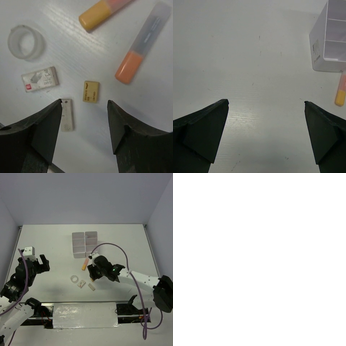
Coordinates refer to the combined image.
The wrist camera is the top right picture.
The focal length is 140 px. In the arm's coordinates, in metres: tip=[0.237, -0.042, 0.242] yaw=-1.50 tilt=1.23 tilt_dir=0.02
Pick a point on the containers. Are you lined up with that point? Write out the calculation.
Containers: at (317, 46)
Spot straight below the gripper: (253, 124)
Error right in the image ~ 0.168 m
Error up in the image ~ 0.216 m
Image right, in the arm's axes = (cos(yaw), sin(yaw)) = (cos(-1.50), sin(-1.50)) = (0.071, -0.997)
Image up, in the arm's axes = (-sin(yaw), cos(yaw)) = (0.997, 0.071)
Move = error right * image right + error up * image up = 0.168 * (0.071, -0.997) + 0.216 * (0.997, 0.071) = (0.227, -0.152) m
Target = tip + move = (0.237, -0.042) + (0.227, -0.152) = (0.464, -0.194) m
Length of the move = sqrt(0.227**2 + (-0.152)**2) = 0.273 m
Lined up (within 0.02 m)? 0.273 >= 0.02, so no
